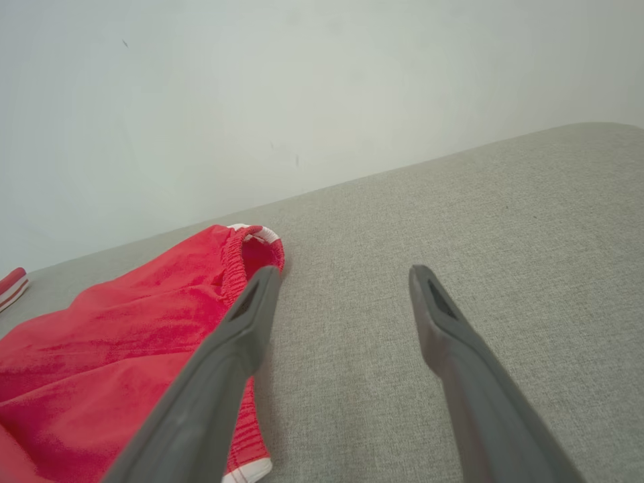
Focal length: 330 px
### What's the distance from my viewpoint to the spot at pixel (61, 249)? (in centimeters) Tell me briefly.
The spot at pixel (61, 249) sits 69.8 cm from the camera.

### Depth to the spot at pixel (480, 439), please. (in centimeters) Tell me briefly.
Along the camera's viewing axis, the spot at pixel (480, 439) is 5.6 cm out.

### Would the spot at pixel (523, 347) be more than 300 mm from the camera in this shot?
no

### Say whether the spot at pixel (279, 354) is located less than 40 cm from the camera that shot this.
yes

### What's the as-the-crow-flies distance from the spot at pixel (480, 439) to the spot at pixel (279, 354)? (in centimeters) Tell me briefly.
distance from the spot at pixel (480, 439) to the spot at pixel (279, 354) is roughly 17.0 cm

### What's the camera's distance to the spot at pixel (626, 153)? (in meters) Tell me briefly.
The spot at pixel (626, 153) sits 0.282 m from the camera.

